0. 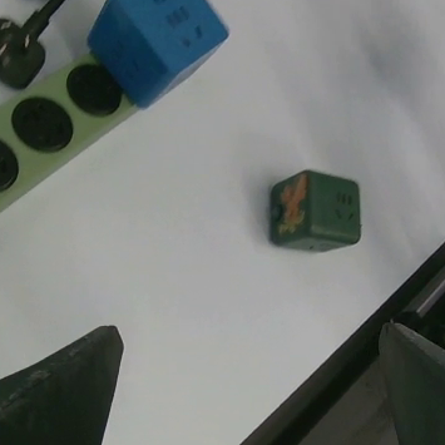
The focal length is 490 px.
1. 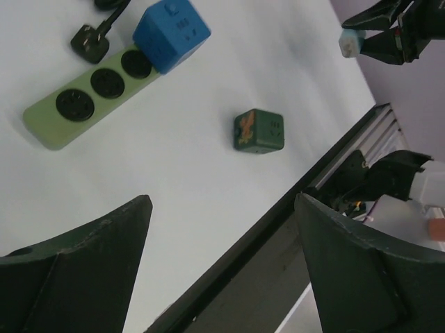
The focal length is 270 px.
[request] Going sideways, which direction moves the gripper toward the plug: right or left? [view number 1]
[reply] left
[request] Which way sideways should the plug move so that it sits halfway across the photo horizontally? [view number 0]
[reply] right
